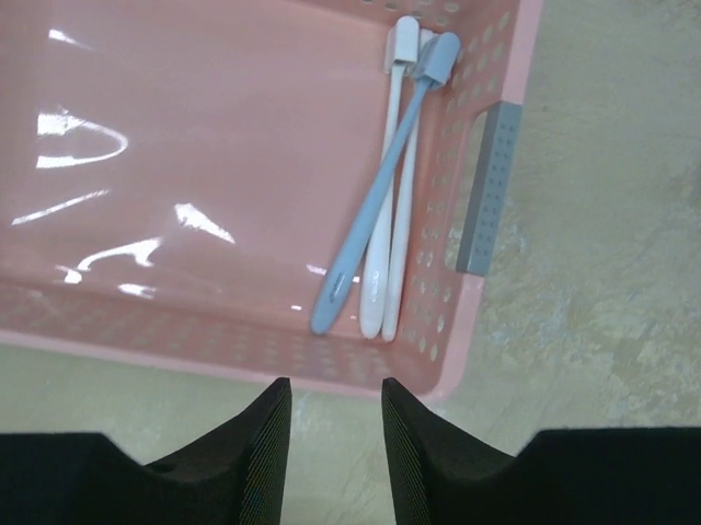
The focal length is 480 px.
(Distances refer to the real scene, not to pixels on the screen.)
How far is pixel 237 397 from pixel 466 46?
0.791ft

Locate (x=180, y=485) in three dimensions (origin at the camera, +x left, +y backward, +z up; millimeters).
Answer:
(16, -45, -22)

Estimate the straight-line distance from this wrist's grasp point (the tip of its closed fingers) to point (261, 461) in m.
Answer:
0.058

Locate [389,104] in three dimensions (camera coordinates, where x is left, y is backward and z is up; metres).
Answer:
(-0.023, -0.281, 0.093)

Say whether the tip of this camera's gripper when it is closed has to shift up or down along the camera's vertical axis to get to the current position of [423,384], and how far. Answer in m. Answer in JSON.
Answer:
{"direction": "down", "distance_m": 0.020}

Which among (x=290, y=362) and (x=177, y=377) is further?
(x=177, y=377)

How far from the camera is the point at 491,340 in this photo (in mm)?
310

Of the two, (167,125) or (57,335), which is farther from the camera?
(167,125)

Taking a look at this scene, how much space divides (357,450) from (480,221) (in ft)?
0.563

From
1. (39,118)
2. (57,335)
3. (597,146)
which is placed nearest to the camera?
(57,335)

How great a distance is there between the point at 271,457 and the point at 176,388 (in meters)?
0.205

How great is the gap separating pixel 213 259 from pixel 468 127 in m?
0.160

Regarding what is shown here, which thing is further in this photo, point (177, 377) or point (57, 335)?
point (177, 377)

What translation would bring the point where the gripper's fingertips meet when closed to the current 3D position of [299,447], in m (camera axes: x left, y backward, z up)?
(0.028, -0.151, -0.079)

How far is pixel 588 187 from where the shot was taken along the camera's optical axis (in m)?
0.312

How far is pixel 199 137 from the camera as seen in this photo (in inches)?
10.78

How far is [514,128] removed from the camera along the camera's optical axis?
21.4cm

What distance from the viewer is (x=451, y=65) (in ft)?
0.843

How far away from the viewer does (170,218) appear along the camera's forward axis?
0.275 m

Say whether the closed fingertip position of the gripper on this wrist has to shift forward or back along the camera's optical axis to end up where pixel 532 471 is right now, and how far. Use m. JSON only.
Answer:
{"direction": "back", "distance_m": 0.104}

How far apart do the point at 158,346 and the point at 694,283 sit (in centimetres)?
34.6

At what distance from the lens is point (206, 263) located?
280 millimetres

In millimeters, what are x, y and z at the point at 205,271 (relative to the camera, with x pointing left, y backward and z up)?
(86, -280, -6)

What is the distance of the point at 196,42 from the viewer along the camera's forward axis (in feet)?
0.885

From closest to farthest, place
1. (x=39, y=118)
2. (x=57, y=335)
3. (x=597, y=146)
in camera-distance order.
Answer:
1. (x=57, y=335)
2. (x=39, y=118)
3. (x=597, y=146)

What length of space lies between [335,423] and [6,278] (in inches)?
8.28

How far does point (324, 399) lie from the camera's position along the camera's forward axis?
297 millimetres
